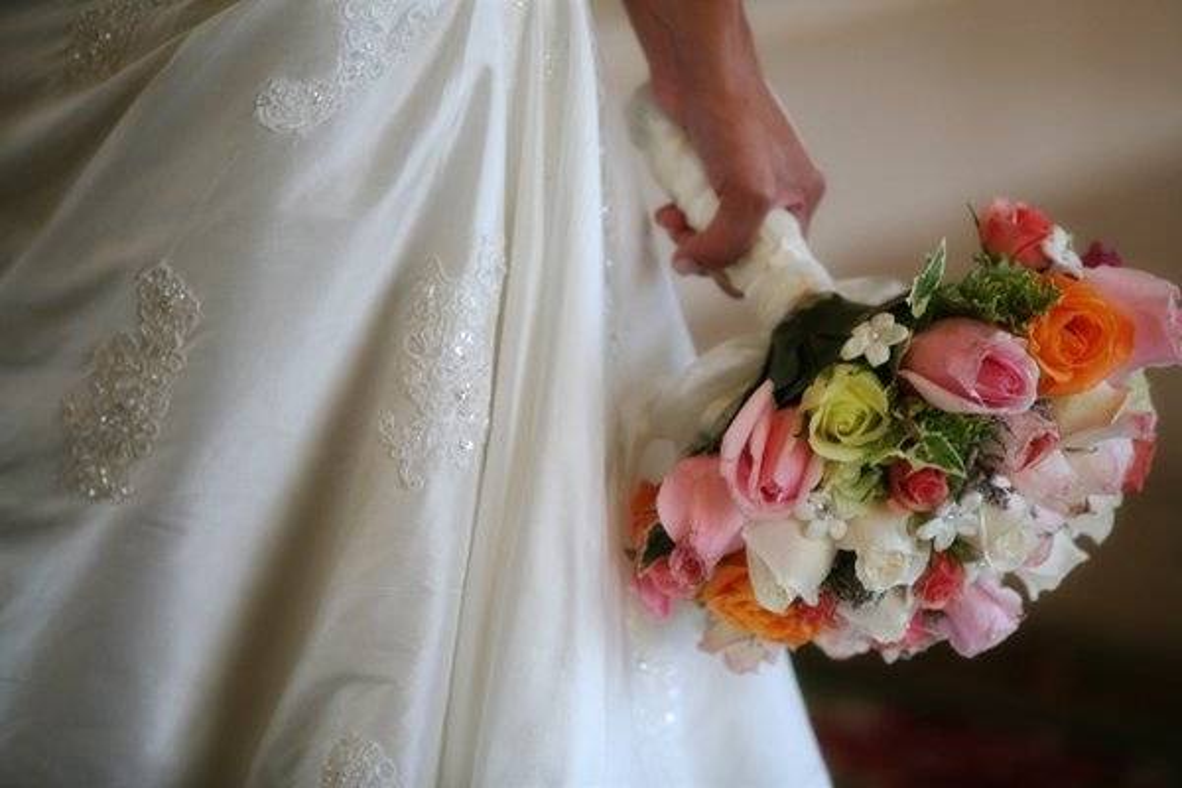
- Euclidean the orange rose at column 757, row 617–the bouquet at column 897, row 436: 4in
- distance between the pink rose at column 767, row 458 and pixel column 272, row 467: 8in
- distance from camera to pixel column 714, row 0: 23in
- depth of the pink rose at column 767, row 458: 19in
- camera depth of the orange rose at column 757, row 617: 20in
